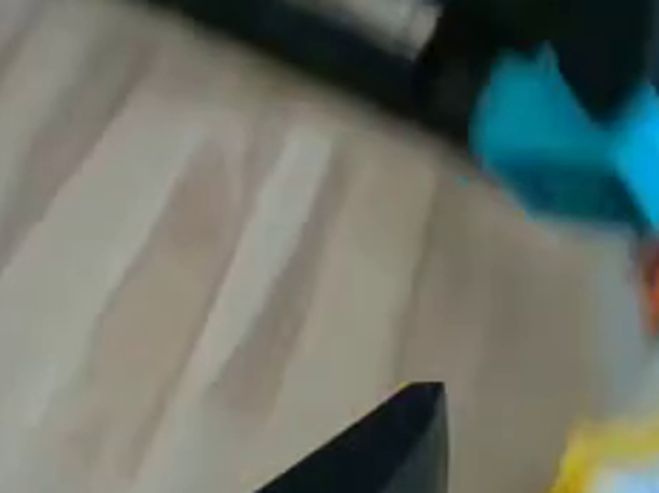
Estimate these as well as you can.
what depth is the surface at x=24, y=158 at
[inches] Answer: 19.8 in.
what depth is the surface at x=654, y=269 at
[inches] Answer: 20.8 in.
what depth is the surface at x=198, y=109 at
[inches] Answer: 22.9 in.
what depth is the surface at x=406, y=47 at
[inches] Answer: 27.3 in.
